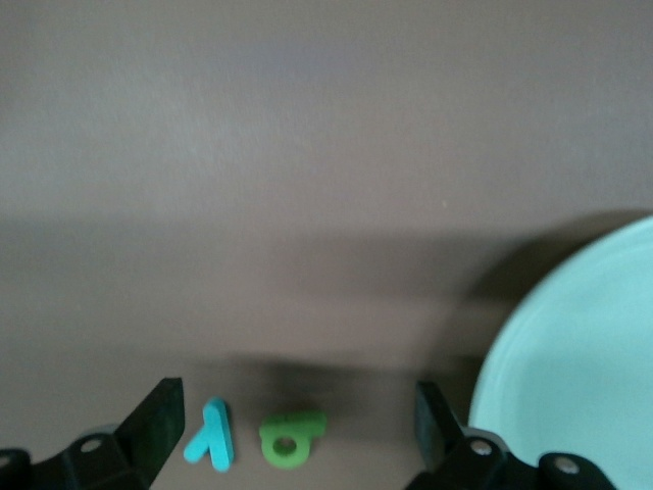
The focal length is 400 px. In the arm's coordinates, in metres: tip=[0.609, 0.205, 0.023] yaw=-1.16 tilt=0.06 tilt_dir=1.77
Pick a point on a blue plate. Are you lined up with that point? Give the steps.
Blue plate: pixel (565, 383)
Spot straight below the gripper: (309, 363)
Gap right in the image ~ 0.119 m
Gap up in the image ~ -0.007 m
Image right, in the arm's axes = (cos(yaw), sin(yaw)) = (cos(-1.16), sin(-1.16)) = (0.399, -0.917)
Image up, in the arm's axes = (-sin(yaw), cos(yaw)) = (0.917, 0.399)
Move = gap right * image right + gap up * image up = 0.119 * (0.399, -0.917) + (-0.007) * (0.917, 0.399) = (0.041, -0.112) m
Goal = tip + move = (0.609, 0.205) + (0.041, -0.112) = (0.650, 0.093) m
Length of the move = sqrt(0.041**2 + (-0.112)**2) = 0.119 m
Lined up (within 0.02 m)? 0.119 >= 0.02, so no
